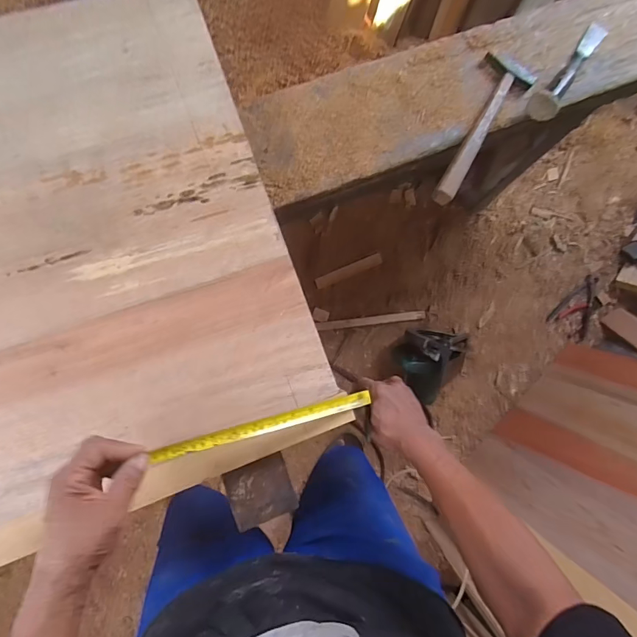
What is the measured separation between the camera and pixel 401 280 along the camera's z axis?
125.6 centimetres

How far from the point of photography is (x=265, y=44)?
998 millimetres

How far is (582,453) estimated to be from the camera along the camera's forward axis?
3.529 ft

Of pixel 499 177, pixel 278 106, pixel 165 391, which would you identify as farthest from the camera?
pixel 499 177

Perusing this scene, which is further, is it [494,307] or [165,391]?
[494,307]

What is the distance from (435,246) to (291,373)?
34.05 inches

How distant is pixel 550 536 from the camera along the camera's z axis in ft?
3.237

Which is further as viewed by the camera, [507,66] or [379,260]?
[379,260]

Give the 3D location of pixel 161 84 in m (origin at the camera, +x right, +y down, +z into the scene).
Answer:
(-0.211, -0.314, 0.550)

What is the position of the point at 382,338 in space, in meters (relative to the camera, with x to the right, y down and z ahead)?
(0.193, 0.061, 1.229)

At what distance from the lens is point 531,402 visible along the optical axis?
1.237 m

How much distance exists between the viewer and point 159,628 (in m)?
0.506

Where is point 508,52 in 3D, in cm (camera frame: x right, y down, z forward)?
(31.6, -44.4, 68.2)

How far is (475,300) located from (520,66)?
2.363ft

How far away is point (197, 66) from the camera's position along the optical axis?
0.560 meters

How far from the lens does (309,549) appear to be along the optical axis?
59.8cm

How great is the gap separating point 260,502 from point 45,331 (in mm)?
345

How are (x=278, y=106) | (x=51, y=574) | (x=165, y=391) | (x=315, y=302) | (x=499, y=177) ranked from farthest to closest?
(x=315, y=302)
(x=499, y=177)
(x=278, y=106)
(x=165, y=391)
(x=51, y=574)

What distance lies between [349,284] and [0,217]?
873 millimetres

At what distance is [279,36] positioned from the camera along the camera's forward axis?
1.002 meters

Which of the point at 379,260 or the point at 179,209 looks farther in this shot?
the point at 379,260

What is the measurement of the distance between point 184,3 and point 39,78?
0.717 feet

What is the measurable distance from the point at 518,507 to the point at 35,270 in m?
1.184
